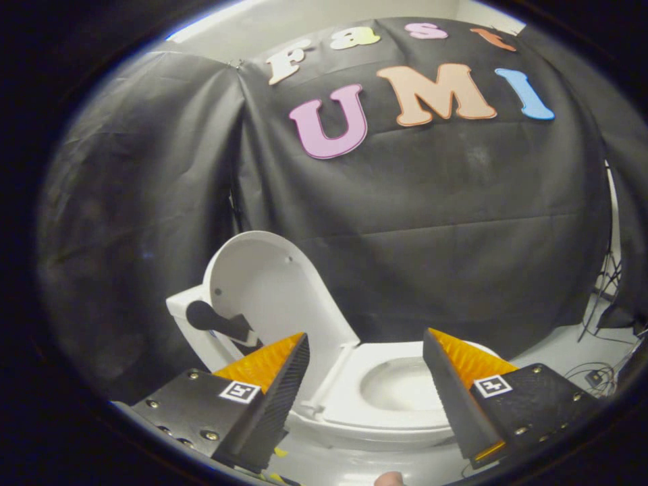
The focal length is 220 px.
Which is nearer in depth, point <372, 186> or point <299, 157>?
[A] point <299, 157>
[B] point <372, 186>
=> [B]
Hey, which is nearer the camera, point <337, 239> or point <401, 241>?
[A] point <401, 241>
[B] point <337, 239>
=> [A]
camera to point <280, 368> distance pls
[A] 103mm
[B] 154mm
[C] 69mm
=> [A]
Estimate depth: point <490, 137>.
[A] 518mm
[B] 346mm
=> [A]
